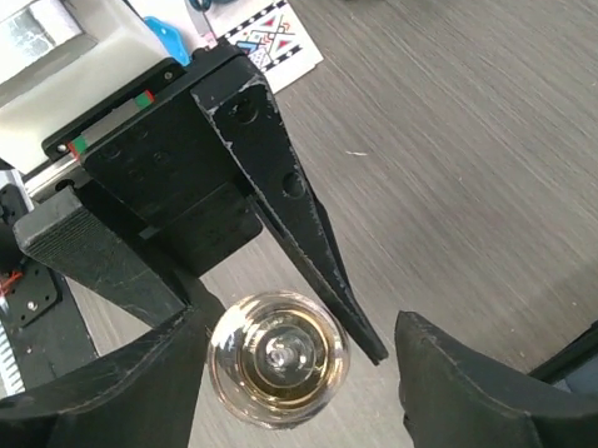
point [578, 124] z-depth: 0.448 m.
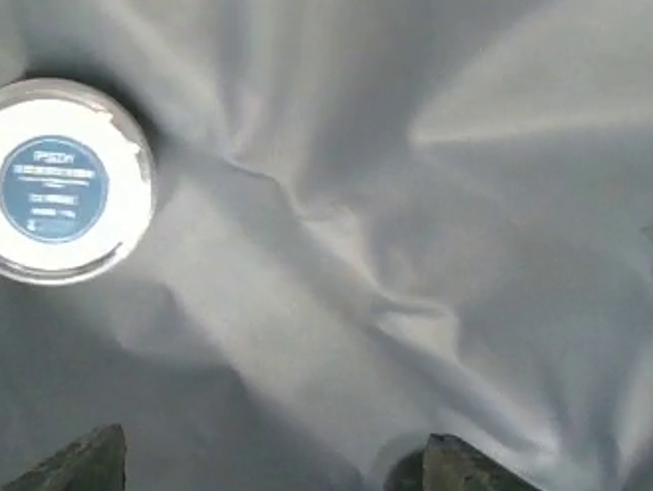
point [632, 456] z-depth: 0.307 m.
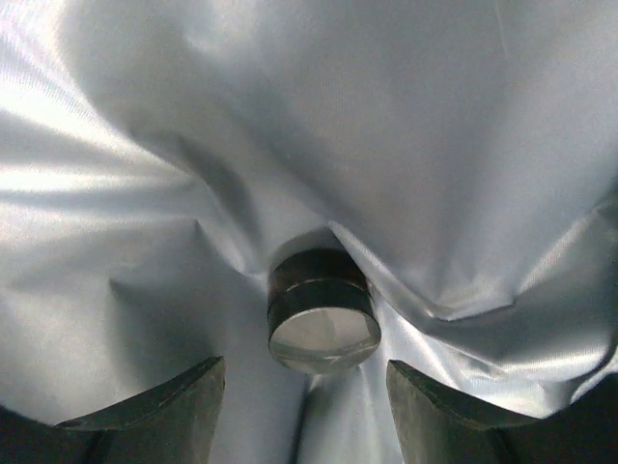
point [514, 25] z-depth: 0.086 m.
